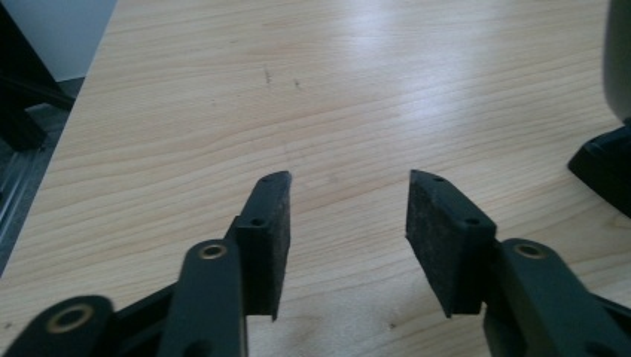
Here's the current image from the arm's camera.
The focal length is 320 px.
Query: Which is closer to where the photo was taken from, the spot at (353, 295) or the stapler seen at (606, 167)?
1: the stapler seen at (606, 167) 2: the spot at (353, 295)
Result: 2
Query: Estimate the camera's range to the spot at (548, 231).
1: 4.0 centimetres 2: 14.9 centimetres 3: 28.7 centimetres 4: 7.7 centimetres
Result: 2
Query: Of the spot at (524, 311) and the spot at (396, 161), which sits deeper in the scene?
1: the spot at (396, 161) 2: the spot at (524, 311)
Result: 1
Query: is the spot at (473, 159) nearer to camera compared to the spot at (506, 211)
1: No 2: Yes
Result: 1
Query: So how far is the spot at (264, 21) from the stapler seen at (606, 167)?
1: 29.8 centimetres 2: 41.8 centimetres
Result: 1
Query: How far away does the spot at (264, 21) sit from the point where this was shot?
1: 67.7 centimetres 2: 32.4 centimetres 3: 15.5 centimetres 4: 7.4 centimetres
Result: 2
